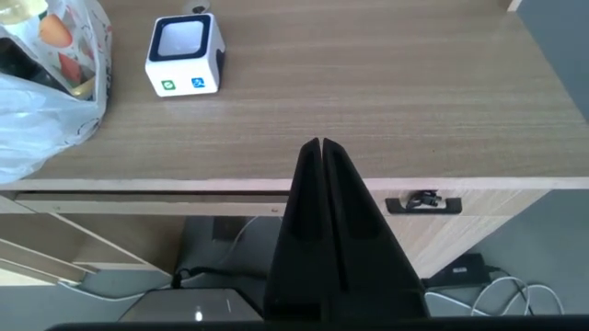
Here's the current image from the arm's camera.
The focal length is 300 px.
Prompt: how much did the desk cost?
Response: Can't tell the price from a photo.

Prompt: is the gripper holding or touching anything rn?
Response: Nothing that I can see

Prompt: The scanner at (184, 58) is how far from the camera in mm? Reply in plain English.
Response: 417 mm or so.

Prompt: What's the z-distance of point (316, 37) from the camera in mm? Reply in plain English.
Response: It's about 517 mm away.

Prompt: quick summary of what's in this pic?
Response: A black gripper in front of a wood-look desk with a small white cube-shaped device and a plastic bag on top, and some cables visible below.

